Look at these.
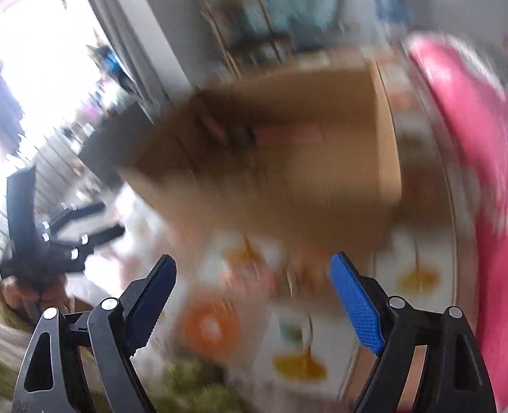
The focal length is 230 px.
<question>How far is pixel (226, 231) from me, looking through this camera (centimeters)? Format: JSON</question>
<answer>{"value_cm": 26.3}</answer>
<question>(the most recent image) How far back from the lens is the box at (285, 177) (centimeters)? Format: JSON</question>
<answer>{"value_cm": 30.6}</answer>
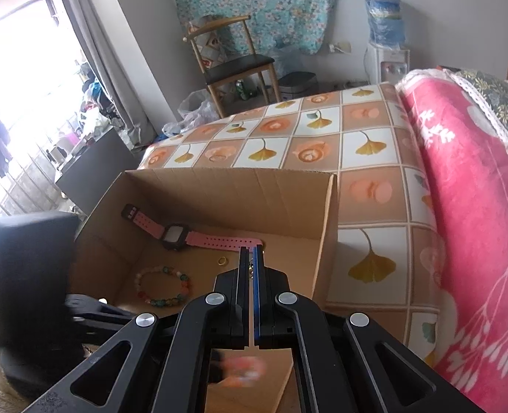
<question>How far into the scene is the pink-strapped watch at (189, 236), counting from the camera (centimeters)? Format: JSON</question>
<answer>{"value_cm": 31.9}</answer>
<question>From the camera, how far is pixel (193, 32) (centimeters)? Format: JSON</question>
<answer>{"value_cm": 108.5}</answer>
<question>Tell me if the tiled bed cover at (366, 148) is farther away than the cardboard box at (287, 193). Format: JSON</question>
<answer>{"value": true}</answer>
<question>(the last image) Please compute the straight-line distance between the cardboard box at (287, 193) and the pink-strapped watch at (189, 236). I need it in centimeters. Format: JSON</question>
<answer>{"value_cm": 17.0}</answer>
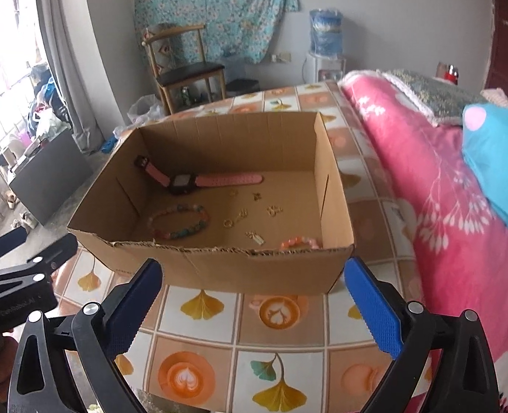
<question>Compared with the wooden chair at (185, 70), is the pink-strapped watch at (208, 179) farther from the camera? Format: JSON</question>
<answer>{"value": false}</answer>
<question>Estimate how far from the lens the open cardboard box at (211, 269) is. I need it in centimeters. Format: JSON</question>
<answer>{"value_cm": 20.5}</answer>
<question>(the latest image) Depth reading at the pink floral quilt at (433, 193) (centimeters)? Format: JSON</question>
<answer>{"value_cm": 28.7}</answer>
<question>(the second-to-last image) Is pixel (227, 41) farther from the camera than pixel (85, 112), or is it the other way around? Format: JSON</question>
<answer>{"value": "pixel (227, 41)"}</answer>
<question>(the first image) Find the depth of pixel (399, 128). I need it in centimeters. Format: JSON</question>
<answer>{"value_cm": 28.5}</answer>
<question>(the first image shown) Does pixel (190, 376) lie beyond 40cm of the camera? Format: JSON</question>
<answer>{"value": false}</answer>
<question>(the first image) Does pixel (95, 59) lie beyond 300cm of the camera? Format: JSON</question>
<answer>{"value": false}</answer>
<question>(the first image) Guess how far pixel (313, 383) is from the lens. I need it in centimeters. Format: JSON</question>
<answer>{"value_cm": 15.4}</answer>
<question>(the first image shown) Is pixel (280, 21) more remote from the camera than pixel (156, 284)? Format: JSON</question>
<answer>{"value": true}</answer>
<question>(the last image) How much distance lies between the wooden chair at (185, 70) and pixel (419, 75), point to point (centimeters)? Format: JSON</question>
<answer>{"value_cm": 132.0}</answer>
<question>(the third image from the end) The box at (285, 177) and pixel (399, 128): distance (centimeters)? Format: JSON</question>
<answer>{"value_cm": 20.1}</answer>
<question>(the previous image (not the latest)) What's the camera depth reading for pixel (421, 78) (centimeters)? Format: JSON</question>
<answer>{"value_cm": 36.2}</answer>
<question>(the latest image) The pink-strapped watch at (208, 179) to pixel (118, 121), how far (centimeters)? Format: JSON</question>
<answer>{"value_cm": 159.4}</answer>
